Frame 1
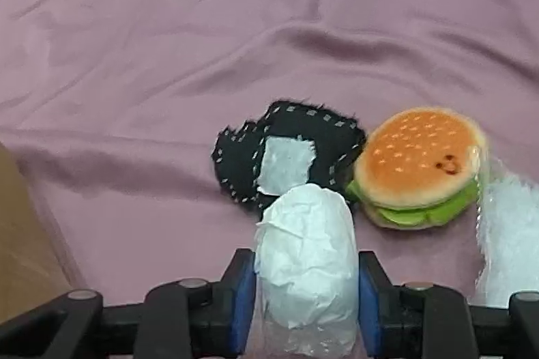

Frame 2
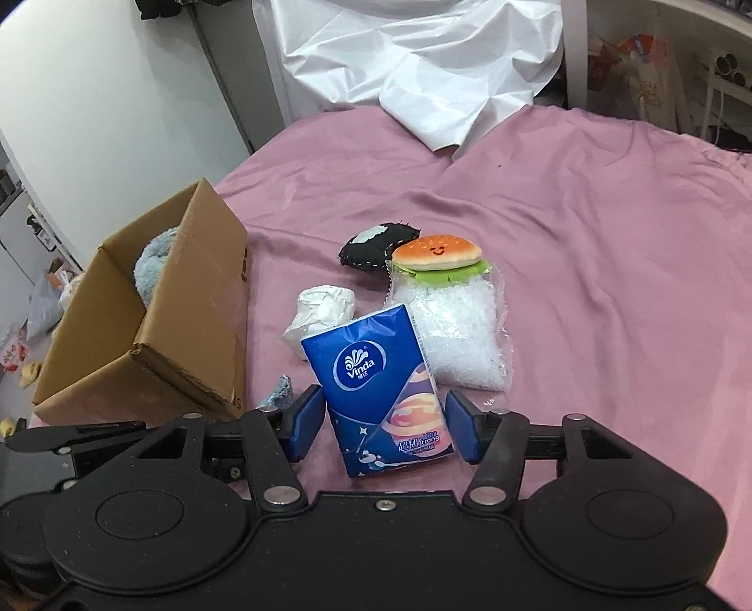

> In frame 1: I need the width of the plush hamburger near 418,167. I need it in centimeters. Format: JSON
{"result_cm": 5.5}
